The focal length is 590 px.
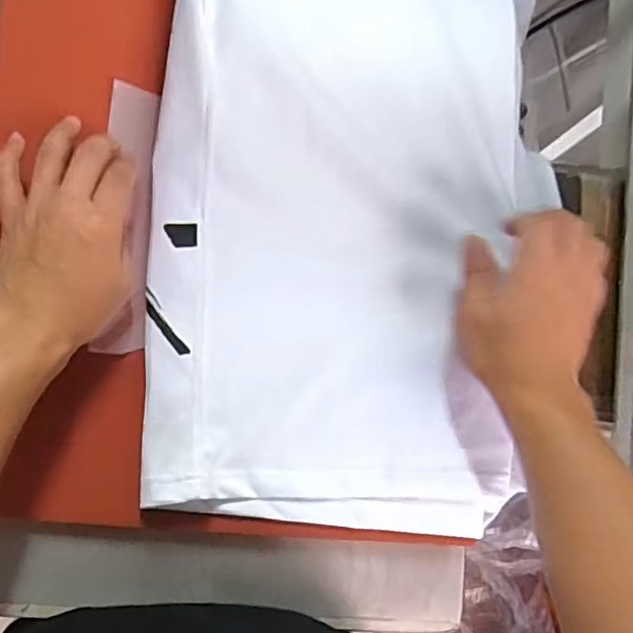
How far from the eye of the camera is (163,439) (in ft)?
1.33

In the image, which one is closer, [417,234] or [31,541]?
[31,541]

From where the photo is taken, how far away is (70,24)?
1.568ft

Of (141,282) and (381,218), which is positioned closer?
(141,282)

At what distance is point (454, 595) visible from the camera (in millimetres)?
470

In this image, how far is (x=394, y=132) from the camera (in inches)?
20.24

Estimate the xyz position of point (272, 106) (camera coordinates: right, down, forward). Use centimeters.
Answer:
(-4.0, -15.2, 49.8)

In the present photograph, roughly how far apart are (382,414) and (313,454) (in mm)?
63

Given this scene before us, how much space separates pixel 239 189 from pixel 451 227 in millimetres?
165

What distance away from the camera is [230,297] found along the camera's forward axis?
451mm

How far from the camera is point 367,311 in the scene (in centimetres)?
47.7

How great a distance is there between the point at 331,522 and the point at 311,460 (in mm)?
51

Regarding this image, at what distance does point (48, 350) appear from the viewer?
1.133ft

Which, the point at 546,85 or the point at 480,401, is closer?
the point at 480,401

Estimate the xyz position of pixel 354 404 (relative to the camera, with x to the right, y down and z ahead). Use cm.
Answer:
(2.6, 7.2, 46.3)

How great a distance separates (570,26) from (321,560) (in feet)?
3.34

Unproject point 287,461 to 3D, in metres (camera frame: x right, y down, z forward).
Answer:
(-0.025, 0.112, 0.436)

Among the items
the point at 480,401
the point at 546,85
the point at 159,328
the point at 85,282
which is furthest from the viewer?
the point at 546,85

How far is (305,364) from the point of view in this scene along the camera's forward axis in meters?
0.46

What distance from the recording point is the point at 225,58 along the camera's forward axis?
49.1cm

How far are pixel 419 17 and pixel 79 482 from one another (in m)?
0.45

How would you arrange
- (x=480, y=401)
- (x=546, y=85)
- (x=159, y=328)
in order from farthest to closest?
(x=546, y=85) > (x=480, y=401) > (x=159, y=328)

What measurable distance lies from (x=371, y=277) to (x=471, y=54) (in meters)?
0.20
